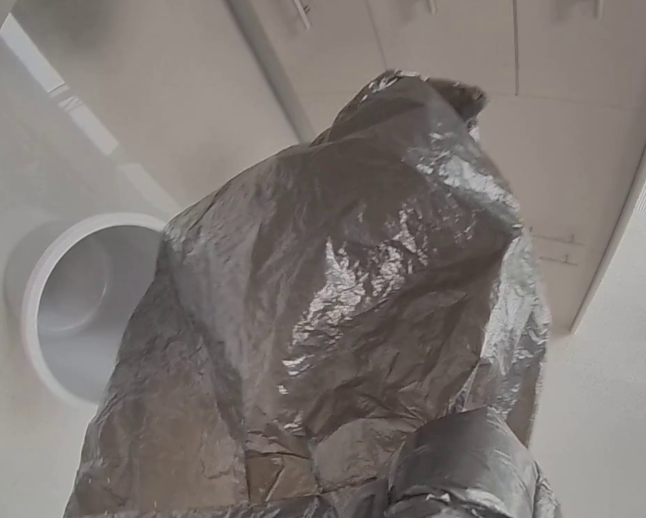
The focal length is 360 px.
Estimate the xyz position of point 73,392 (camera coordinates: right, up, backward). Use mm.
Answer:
(-277, -135, -344)

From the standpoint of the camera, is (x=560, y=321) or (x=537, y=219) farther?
(x=560, y=321)

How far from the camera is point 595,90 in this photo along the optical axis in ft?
1.38

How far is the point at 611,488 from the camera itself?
2.155 feet

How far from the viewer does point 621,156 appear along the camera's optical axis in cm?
47.2

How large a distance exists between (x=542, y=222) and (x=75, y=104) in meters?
0.90

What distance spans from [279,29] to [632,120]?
2.031 feet

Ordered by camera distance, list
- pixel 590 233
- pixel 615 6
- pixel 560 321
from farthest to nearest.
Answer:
pixel 560 321, pixel 590 233, pixel 615 6

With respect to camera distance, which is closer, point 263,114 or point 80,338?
point 80,338

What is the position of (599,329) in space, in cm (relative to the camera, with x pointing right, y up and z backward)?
(86.5, -20.4, -92.1)

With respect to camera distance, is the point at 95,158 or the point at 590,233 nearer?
the point at 95,158

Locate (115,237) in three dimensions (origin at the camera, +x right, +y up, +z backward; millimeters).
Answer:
(-345, 42, -576)

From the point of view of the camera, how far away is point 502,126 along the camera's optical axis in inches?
22.46

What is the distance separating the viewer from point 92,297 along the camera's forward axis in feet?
1.90

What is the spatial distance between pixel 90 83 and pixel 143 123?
116mm

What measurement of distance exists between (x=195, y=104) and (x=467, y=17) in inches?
20.02

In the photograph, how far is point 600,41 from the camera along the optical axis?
0.36m

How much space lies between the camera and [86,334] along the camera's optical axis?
1.759 ft

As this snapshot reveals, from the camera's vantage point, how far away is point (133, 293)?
56.2cm

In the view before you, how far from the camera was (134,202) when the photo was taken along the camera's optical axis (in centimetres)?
62.4

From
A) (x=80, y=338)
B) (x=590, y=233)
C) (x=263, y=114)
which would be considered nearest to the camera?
(x=80, y=338)

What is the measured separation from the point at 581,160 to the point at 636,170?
0.10m

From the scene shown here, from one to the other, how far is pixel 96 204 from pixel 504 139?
707mm
